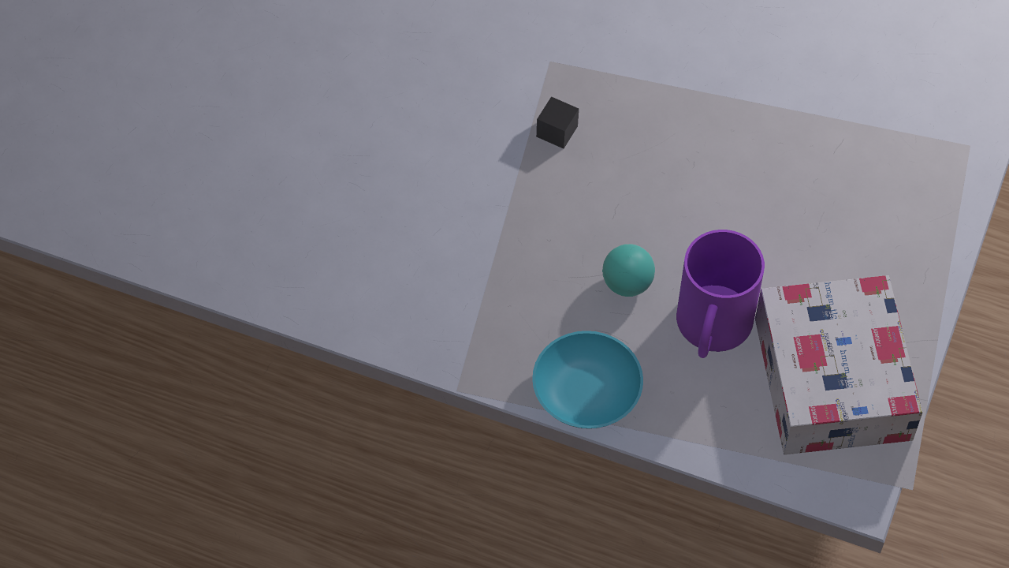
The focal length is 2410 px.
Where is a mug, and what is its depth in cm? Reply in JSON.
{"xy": [720, 275], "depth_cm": 259.8}
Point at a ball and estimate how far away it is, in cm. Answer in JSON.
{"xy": [628, 270], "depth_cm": 256.8}
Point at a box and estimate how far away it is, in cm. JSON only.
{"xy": [837, 364], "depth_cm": 249.8}
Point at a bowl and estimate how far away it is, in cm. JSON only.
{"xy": [587, 379], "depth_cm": 255.4}
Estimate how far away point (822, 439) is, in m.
2.50
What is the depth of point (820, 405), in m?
2.47
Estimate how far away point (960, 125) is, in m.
2.73
